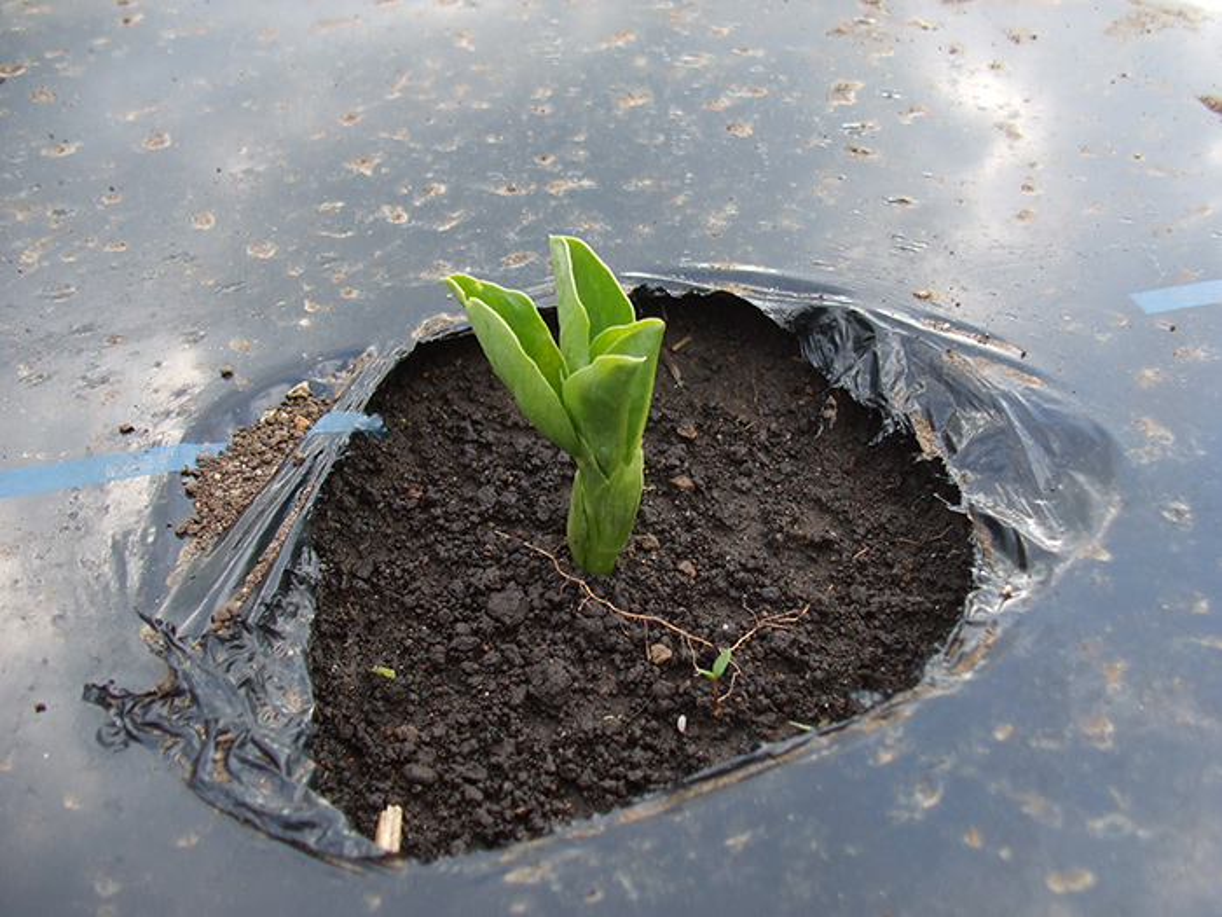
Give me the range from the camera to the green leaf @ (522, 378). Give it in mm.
About 151 mm from the camera.
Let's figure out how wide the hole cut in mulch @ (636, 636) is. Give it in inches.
I'd say 5 in.
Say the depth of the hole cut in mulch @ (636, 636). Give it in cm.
Close to 18 cm.
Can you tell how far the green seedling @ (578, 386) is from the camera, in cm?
Depth: 15 cm.
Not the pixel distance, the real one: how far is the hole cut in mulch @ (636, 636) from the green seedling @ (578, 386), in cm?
Approximately 6 cm.
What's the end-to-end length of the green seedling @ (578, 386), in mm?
It's 50 mm long.
